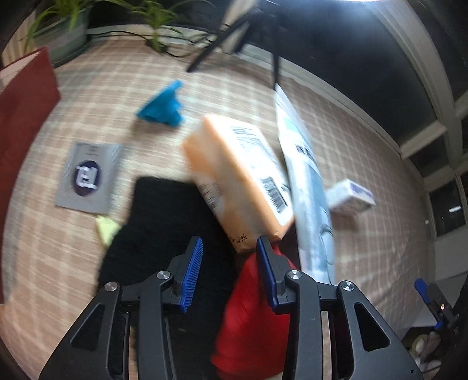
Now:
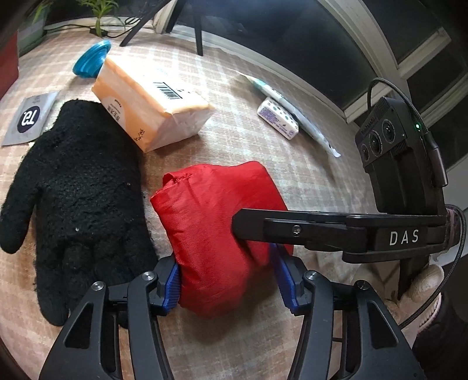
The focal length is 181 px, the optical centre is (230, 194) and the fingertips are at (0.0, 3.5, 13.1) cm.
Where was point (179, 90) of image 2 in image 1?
[283, 189]
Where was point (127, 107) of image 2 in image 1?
[228, 199]
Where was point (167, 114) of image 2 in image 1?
[276, 236]
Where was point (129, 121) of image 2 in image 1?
[229, 217]
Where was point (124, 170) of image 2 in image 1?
[221, 277]
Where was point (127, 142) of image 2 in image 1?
[221, 241]
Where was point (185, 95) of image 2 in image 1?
[288, 198]
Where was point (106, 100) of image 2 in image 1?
[198, 175]
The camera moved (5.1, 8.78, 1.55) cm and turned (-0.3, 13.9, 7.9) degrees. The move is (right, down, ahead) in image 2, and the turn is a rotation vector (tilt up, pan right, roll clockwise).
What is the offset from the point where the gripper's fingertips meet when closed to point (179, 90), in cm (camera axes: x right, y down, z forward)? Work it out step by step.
In image 1: (283, 189)
Lens distortion: too large to triangulate
Estimated depth ~ 14.0 cm
Right of the camera ~ -4.6 cm
Down from the camera ~ -9.4 cm
Offset = (right, down, depth) - fingertips = (-4.6, -9.4, 14.0) - (0.0, 3.5, 13.1) = (-4.6, -12.9, 0.9) cm
Between the fingers? no
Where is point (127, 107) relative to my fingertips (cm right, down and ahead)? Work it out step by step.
In image 1: (228, 199)
Lens distortion: too large to triangulate
Estimated depth ~ 11.5 cm
Right of the camera ~ -8.2 cm
Down from the camera ~ -7.0 cm
Offset = (right, down, depth) - fingertips = (-8.2, -7.0, 11.5) - (0.0, 3.5, 13.1) = (-8.2, -10.5, -1.6) cm
Between the fingers? no
